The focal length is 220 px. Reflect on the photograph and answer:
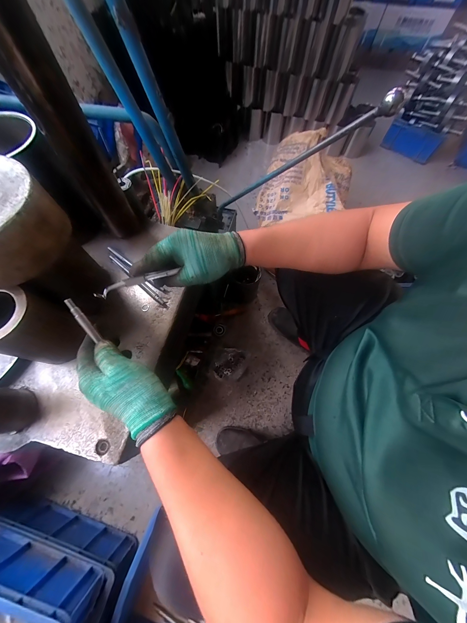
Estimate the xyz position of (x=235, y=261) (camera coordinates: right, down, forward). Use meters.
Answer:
(0.003, -0.075, 0.328)

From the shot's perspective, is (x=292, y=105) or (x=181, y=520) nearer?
(x=181, y=520)

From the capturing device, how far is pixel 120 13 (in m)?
0.310

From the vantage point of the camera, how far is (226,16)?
101.4 cm

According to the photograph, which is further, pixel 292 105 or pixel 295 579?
pixel 292 105

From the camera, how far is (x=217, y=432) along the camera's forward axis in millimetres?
735

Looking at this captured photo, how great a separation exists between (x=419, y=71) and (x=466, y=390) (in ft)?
5.433

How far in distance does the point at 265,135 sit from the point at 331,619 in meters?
1.787

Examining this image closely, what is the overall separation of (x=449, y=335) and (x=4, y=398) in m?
0.566

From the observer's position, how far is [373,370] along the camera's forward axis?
29.6 centimetres

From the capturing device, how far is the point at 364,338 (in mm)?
325

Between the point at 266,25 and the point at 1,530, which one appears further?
the point at 266,25

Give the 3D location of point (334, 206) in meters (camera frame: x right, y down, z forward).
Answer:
(0.368, -0.382, 0.791)

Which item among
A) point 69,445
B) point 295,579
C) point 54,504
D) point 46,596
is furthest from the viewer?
point 54,504

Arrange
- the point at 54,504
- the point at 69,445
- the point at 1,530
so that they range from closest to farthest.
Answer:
the point at 69,445, the point at 1,530, the point at 54,504

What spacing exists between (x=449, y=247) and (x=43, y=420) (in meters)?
0.606

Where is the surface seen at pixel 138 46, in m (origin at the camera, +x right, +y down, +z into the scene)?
(-0.152, -0.423, 0.348)

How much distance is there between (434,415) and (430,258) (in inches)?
6.97

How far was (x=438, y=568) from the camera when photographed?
153 millimetres

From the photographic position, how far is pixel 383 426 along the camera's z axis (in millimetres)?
253

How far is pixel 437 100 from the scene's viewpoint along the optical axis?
42.06 inches

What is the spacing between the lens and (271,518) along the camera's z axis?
0.863 feet

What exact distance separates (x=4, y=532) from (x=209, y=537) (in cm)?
66.7
